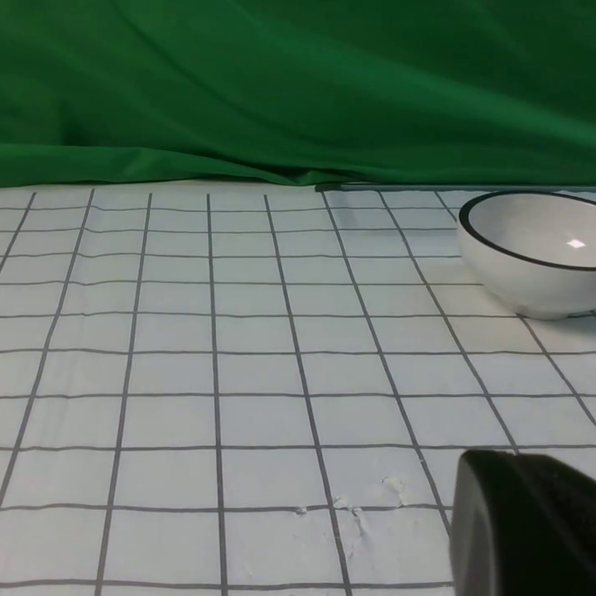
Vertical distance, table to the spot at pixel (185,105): 59 millimetres
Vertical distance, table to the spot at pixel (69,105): 56 millimetres
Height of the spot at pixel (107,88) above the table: 70 millimetres
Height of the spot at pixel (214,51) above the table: 102 millimetres
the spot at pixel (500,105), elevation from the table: 65 millimetres
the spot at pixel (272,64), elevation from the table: 94 millimetres
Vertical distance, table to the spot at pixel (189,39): 110 millimetres
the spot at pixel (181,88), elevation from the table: 72 millimetres
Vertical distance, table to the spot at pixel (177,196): 0 millimetres
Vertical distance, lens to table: 240 millimetres
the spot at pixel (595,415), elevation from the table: 0 millimetres
